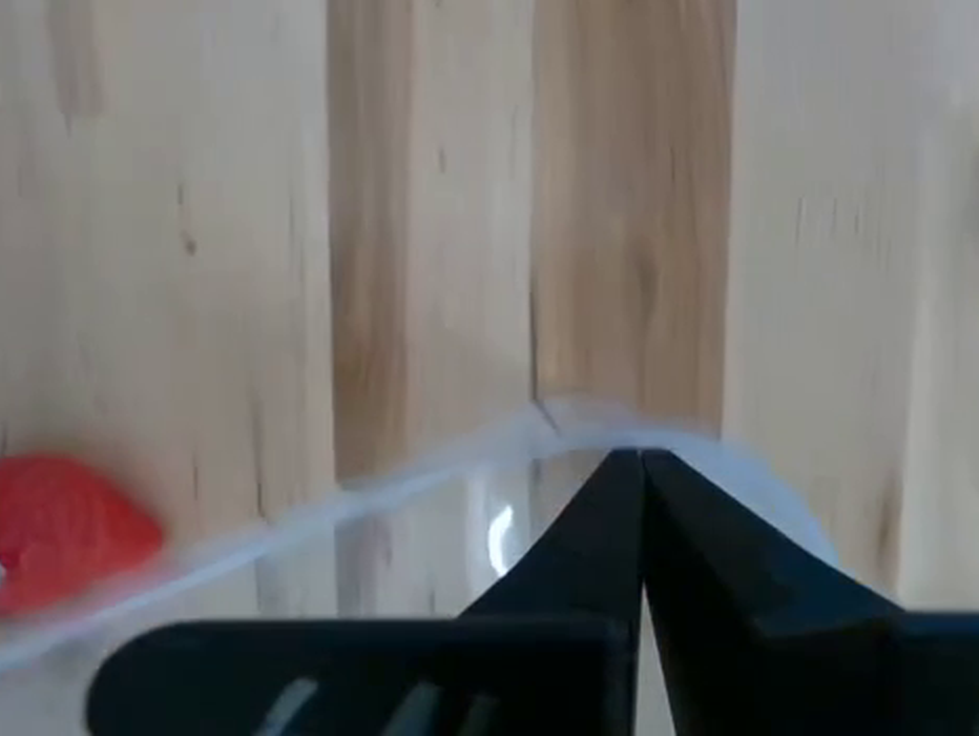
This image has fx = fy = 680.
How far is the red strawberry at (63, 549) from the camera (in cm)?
14.3
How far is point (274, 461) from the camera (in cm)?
15.0
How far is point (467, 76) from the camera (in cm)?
14.3
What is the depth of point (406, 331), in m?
0.15
